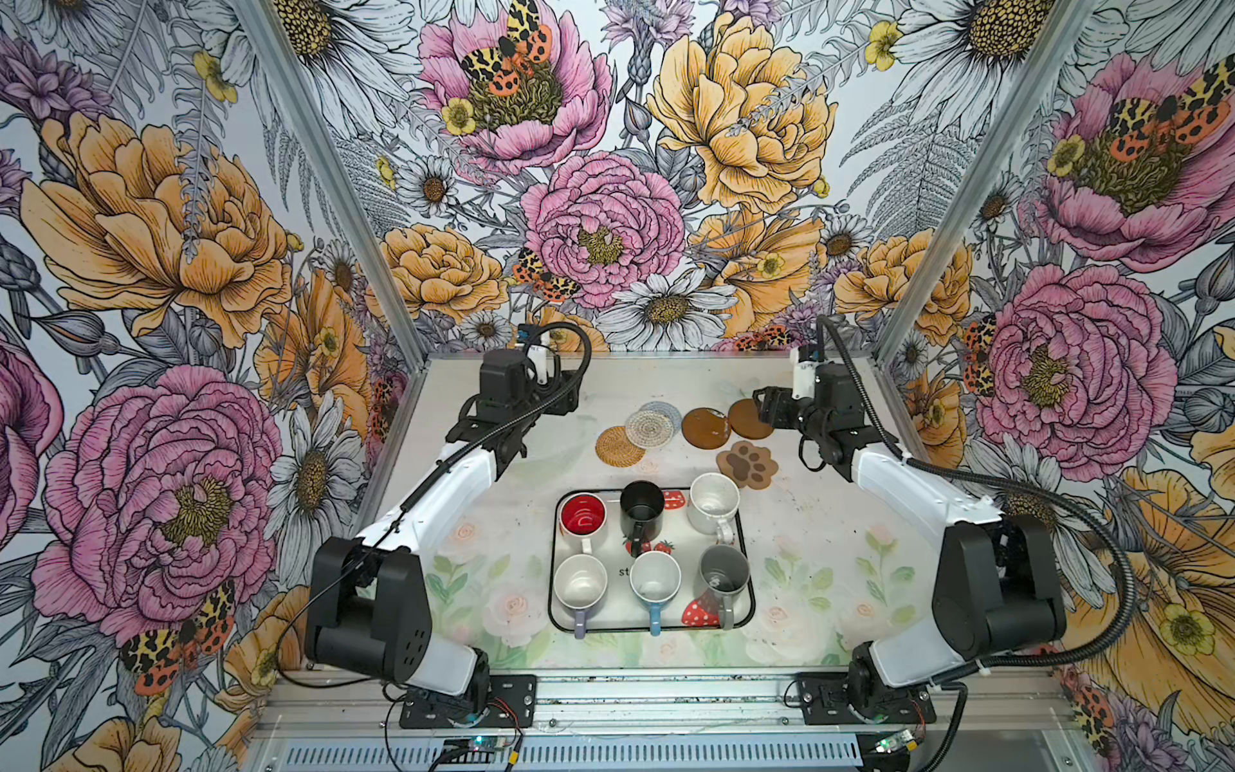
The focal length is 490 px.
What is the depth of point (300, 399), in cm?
83.9
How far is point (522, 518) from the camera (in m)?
0.947
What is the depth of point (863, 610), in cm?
84.1
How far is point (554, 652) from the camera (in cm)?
80.4
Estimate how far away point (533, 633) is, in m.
0.820
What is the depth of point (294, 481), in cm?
82.3
